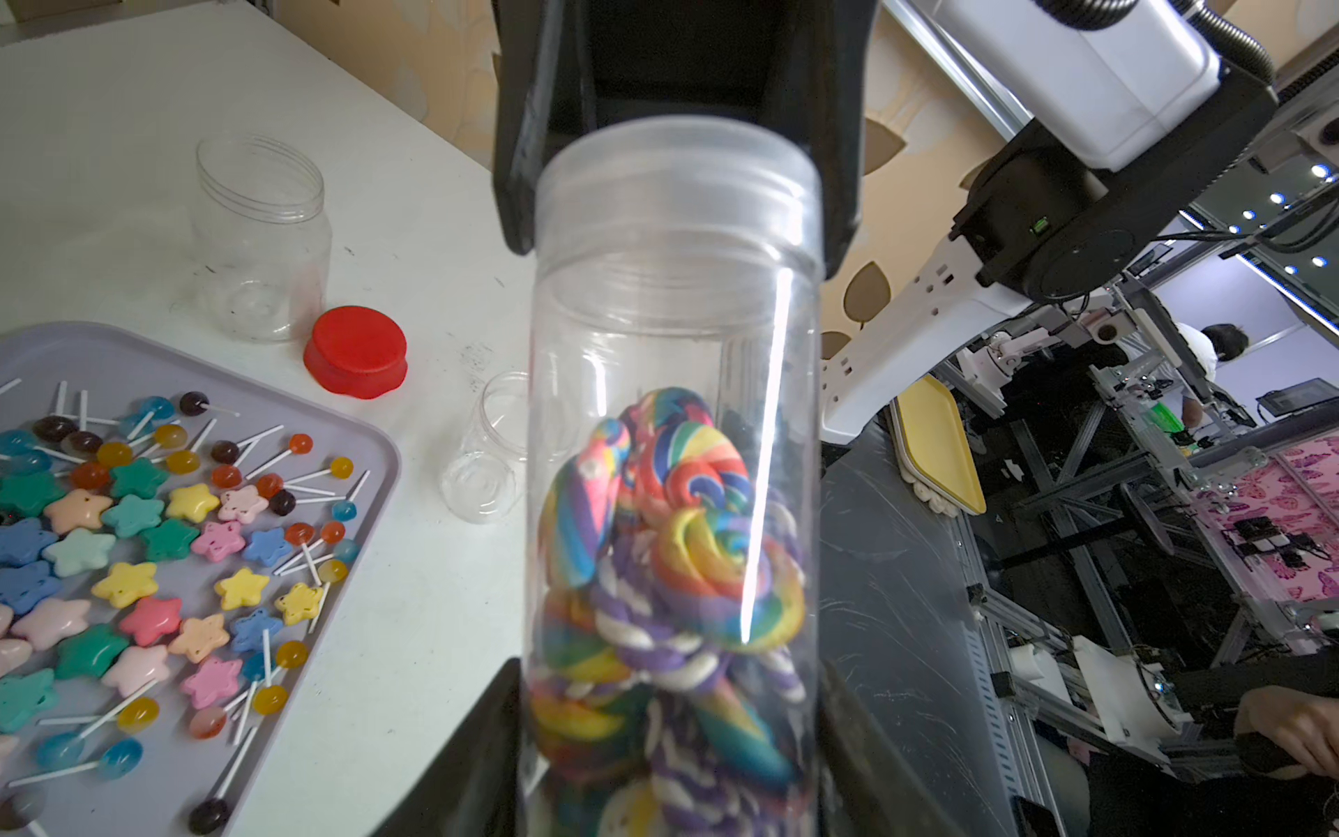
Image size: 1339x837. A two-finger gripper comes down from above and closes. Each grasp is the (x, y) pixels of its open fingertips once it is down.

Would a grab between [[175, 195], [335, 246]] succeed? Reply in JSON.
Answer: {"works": true}

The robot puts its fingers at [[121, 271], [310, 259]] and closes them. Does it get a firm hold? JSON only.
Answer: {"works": false, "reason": "slips"}

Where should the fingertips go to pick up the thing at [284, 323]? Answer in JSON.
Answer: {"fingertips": [[179, 223], [345, 225]]}

